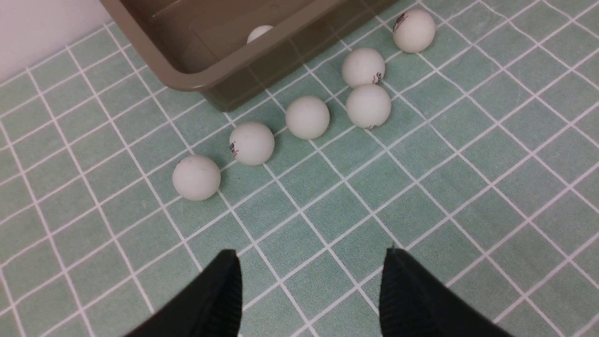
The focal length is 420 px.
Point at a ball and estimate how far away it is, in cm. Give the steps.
Location: (196, 173)
Edge pixels: (172, 178), (220, 178)
Apparent size = 220 - 172 = 48 px
True size ≈ 4.0 cm
Depth = focal length · true size / apparent size = 420 · 4.0 / 48 = 35.0 cm
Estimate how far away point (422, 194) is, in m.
0.361
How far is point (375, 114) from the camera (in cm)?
37.0
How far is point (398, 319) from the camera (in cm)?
9.9
